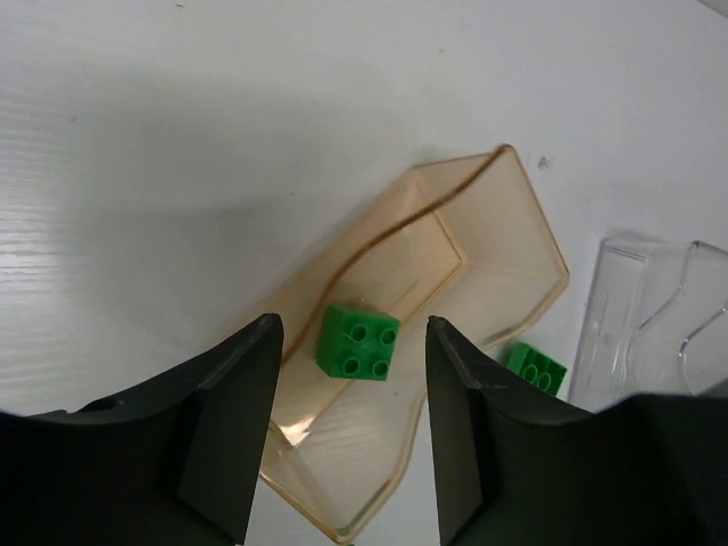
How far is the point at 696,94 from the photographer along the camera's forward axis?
37.3cm

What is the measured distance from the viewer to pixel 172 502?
2.80 inches

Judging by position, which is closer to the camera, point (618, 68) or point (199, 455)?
point (199, 455)

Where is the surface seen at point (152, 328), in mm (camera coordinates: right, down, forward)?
(-88, 21, 186)

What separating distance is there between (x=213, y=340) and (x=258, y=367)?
0.293 ft

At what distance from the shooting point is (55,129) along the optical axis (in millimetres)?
160

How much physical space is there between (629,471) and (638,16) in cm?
39.3

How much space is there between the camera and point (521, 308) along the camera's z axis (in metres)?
0.30

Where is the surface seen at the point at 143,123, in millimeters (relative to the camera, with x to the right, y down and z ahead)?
(-86, -60, 174)

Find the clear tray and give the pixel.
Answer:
[637, 307]

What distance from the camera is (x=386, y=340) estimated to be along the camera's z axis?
21.9 cm

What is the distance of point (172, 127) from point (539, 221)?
22.9 cm

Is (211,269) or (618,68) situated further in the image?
(618,68)

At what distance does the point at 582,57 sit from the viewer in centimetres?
29.6

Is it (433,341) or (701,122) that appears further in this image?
(701,122)

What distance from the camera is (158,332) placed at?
0.615 feet

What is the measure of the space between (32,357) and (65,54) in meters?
0.11

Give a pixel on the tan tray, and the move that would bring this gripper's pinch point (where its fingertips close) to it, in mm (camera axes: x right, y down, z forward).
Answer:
(518, 245), offset (106, -37, 140)

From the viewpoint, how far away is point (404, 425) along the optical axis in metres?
0.26
